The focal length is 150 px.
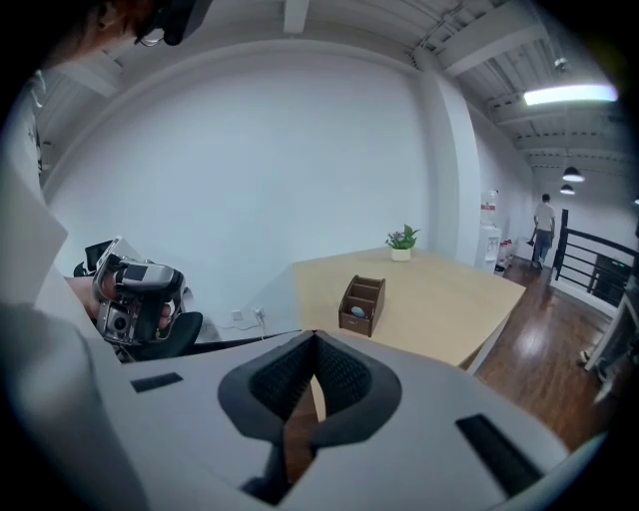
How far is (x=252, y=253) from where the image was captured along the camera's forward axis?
1.02m

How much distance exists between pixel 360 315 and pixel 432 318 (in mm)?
247

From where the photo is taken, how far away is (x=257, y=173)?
891 mm

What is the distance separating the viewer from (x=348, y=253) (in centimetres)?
116.7

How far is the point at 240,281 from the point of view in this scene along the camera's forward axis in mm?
1050

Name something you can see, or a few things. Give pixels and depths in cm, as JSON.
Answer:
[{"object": "wooden organizer", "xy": [360, 298], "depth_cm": 45.4}, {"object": "potted plant", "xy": [401, 240], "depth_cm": 83.2}]

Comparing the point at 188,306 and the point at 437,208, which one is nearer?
the point at 188,306

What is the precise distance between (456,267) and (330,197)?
3.008 feet

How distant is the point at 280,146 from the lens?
0.87 metres

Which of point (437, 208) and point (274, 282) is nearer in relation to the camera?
point (274, 282)

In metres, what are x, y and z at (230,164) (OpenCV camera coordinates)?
(-0.581, -0.614, 0.832)

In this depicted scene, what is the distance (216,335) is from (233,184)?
1270mm

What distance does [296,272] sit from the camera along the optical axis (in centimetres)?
91.0

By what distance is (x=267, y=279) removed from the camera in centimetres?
109.2

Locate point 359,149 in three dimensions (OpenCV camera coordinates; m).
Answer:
(0.322, -0.812, 0.981)

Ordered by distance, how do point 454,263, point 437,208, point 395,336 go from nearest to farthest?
1. point 395,336
2. point 454,263
3. point 437,208

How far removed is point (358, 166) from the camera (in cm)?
101.6

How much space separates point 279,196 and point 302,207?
0.17 metres
